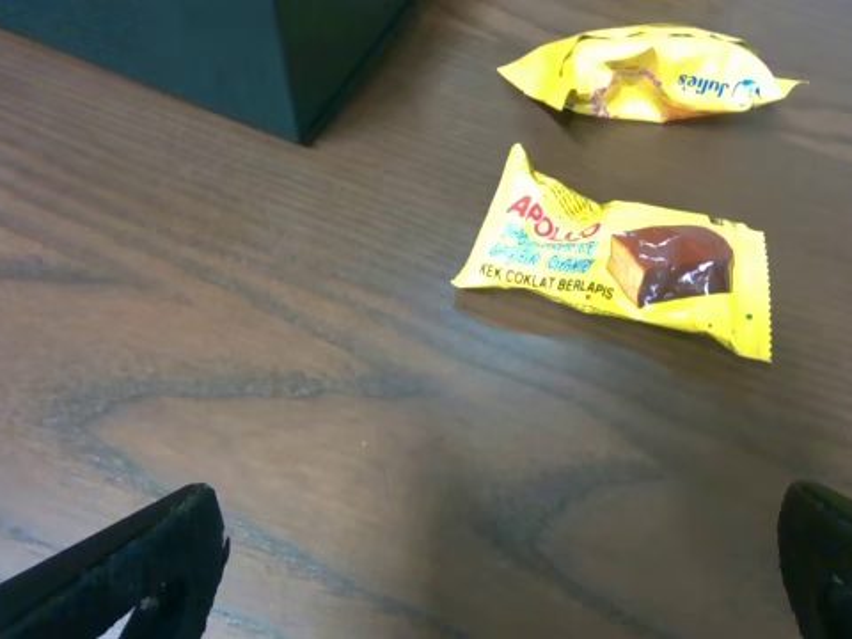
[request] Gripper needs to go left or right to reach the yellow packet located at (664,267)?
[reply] Right
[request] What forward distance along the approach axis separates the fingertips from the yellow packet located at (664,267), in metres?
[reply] 0.113 metres
